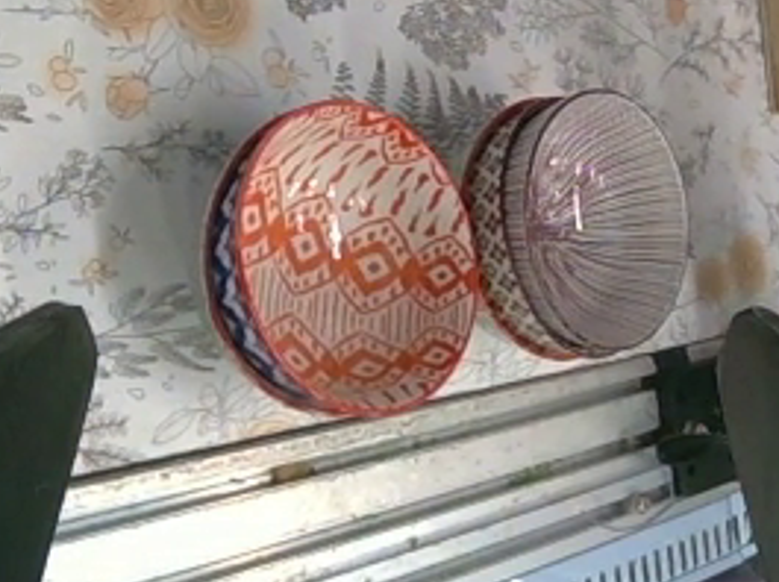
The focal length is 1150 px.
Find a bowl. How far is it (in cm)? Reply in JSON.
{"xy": [360, 289], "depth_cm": 47.1}
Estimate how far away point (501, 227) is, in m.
0.461
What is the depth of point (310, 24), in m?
0.512
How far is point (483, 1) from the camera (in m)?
0.585
